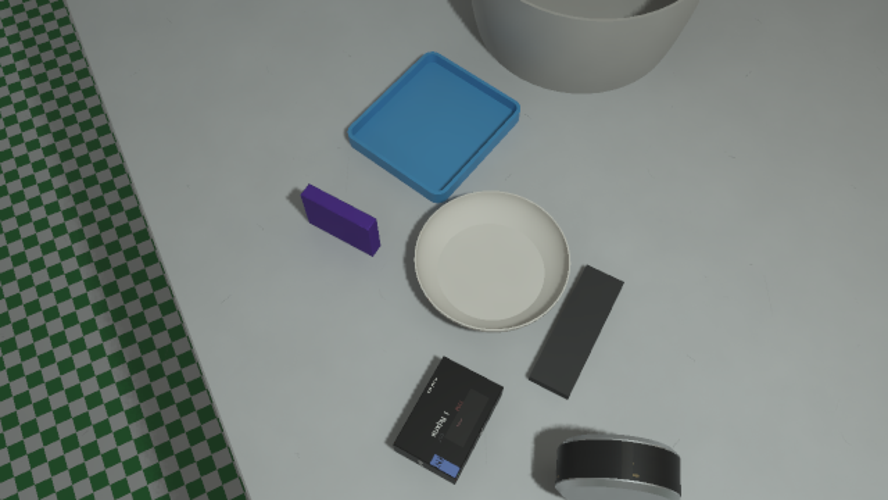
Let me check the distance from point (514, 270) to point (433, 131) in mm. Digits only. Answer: 160
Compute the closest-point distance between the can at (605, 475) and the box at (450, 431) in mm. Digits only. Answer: 57
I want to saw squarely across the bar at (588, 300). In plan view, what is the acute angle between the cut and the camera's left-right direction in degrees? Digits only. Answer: 29
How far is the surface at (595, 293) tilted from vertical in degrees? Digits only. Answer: 90
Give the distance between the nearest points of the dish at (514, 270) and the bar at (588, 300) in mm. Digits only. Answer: 12
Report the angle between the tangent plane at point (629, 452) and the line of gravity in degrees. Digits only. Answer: 89
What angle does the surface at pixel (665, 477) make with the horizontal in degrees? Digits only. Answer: 37
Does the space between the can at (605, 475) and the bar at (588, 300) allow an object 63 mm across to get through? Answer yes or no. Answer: no
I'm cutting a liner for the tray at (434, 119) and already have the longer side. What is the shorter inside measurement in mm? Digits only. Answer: 107
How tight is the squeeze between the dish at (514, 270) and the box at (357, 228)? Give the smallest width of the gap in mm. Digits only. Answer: 34
